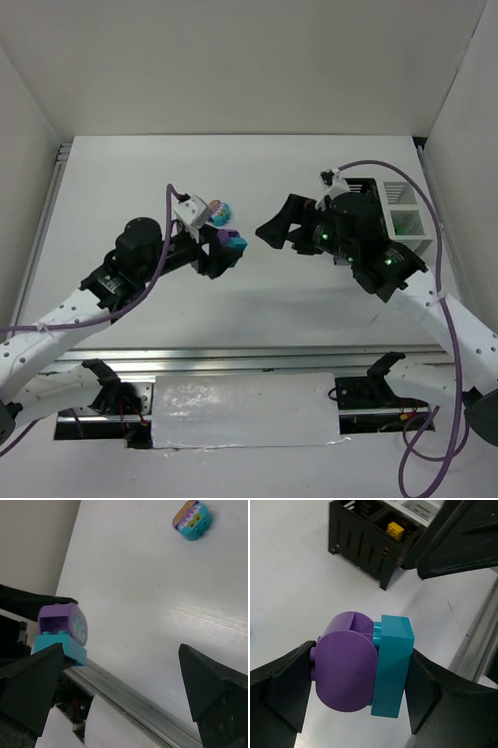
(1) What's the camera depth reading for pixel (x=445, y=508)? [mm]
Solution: 201 mm
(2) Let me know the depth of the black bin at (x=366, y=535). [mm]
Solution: 419 mm
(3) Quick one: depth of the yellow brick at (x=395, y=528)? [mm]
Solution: 449 mm
